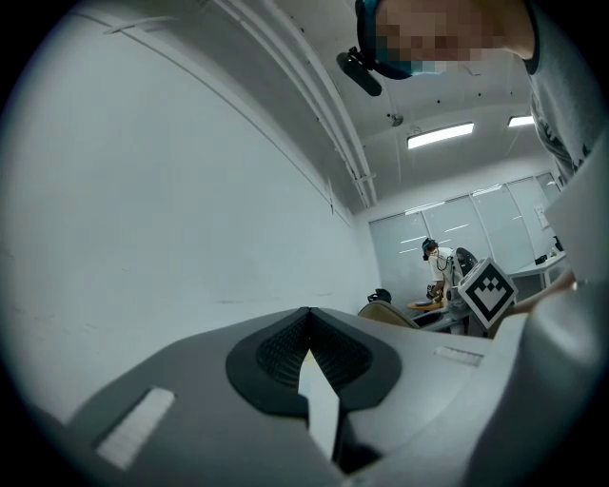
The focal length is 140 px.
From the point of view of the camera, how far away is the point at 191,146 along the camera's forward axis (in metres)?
0.42

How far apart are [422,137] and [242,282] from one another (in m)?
2.47

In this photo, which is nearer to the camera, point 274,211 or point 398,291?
point 274,211

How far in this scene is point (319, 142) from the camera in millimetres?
1982

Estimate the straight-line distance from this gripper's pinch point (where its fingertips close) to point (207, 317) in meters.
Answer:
0.46

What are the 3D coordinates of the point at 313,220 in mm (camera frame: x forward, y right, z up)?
(1209, 66, 186)

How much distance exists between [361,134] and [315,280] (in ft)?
8.44

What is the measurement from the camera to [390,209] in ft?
8.16

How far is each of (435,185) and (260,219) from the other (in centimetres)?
316.3

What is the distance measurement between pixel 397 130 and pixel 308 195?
2.13 m

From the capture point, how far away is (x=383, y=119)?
5.739ft

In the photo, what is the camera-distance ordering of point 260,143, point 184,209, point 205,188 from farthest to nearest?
point 260,143 → point 205,188 → point 184,209

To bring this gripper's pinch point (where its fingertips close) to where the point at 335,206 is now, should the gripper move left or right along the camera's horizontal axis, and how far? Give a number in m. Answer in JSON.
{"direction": "right", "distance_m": 0.388}

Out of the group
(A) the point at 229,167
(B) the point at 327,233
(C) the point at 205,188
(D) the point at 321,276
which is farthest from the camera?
(B) the point at 327,233

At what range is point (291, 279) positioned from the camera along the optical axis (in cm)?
79.6

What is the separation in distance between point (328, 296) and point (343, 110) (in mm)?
1743

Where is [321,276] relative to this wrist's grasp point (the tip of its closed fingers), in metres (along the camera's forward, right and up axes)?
(0.987, 0.112, -0.215)

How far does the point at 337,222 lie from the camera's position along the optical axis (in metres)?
1.79

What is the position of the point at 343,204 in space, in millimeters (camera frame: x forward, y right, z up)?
(2366, 652, 652)

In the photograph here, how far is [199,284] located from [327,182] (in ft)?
6.21

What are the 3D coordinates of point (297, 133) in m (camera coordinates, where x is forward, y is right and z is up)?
(1.443, -0.098, 1.269)

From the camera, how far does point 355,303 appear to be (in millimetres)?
1715

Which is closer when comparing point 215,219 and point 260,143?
point 215,219

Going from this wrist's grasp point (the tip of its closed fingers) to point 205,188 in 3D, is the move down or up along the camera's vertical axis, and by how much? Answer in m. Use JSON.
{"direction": "up", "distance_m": 0.255}

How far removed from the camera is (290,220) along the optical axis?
0.92 m

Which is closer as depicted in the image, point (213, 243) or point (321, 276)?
point (213, 243)

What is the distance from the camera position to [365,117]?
178.2 cm
